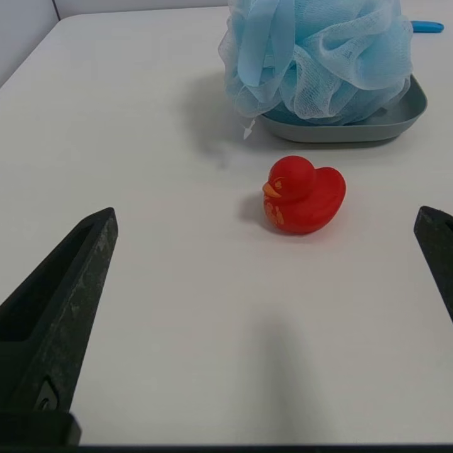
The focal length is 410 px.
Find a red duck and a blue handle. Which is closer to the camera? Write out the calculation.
Red duck: pixel (303, 189), depth ≈ 23.1 cm
Blue handle: pixel (423, 27), depth ≈ 45.0 cm
Comparison: 23.1 < 45.0
Answer: red duck
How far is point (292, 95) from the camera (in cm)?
25.0
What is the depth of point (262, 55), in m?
0.241
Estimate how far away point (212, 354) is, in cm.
19.0
